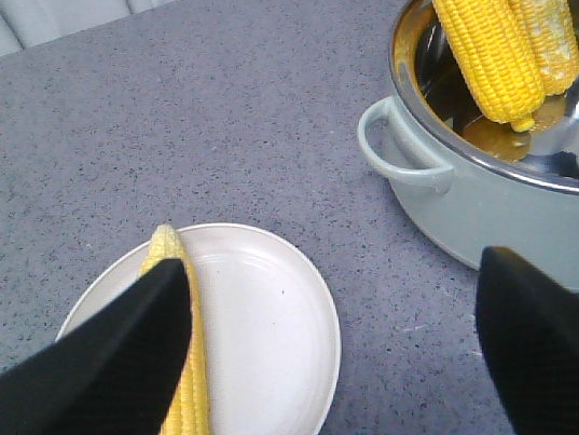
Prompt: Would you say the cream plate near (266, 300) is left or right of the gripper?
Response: left

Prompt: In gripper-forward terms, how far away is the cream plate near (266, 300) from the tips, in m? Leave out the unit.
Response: 0.23

